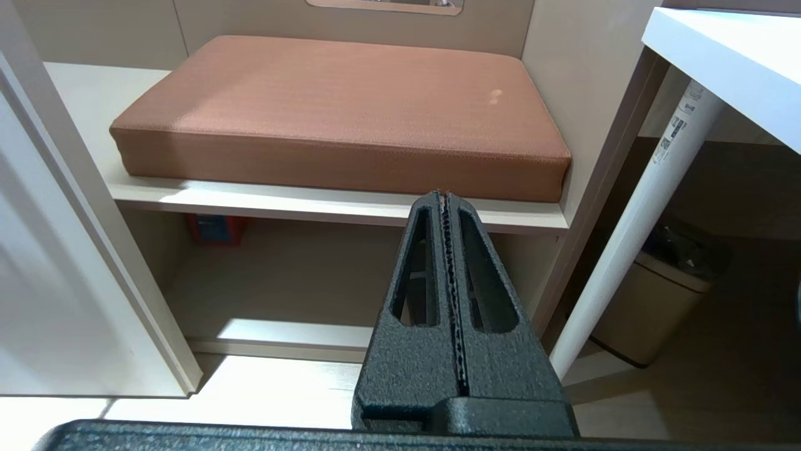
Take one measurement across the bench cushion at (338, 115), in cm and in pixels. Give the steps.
True size ≈ 67.0 cm
Endpoints: (134, 102), (557, 129)
Size in pixels = √((557 − 134)² + (129 − 102)²) = 424 px
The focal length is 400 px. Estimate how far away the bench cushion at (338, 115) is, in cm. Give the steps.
Distance = focal length × true size ÷ size in pixels = 400 × 67.0 ÷ 424 = 63.2 cm
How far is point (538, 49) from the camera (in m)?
0.795
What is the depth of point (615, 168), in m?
0.530
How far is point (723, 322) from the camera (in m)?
1.014
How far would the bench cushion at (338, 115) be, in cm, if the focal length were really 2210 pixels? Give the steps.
Distance = focal length × true size ÷ size in pixels = 2210 × 67.0 ÷ 424 = 349.2 cm
